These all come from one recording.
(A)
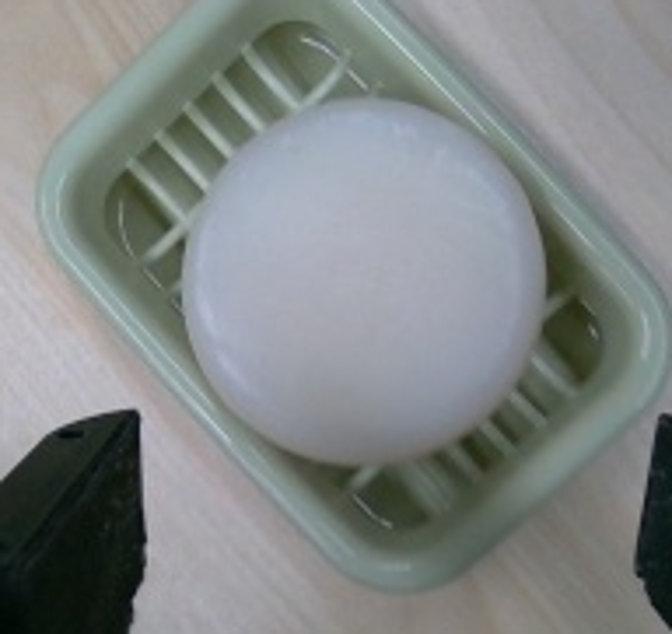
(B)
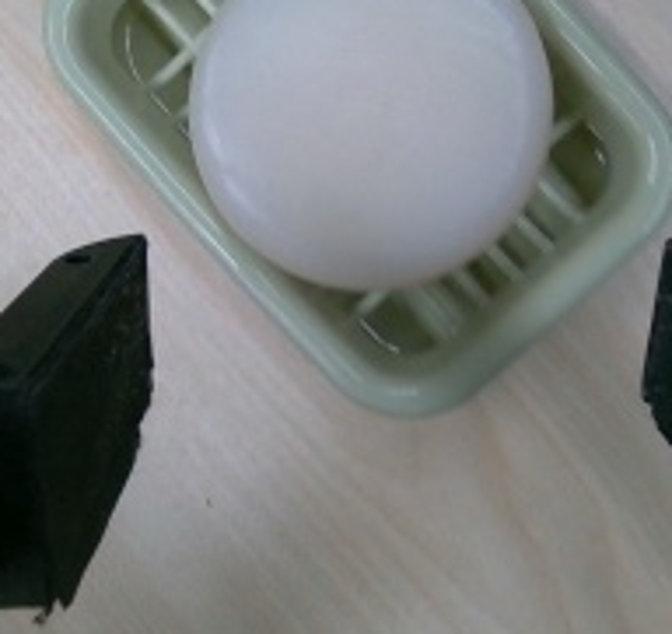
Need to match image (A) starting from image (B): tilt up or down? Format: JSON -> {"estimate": "up"}
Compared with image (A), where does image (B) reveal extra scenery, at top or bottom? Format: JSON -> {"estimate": "bottom"}
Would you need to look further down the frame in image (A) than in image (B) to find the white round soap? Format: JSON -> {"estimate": "yes"}
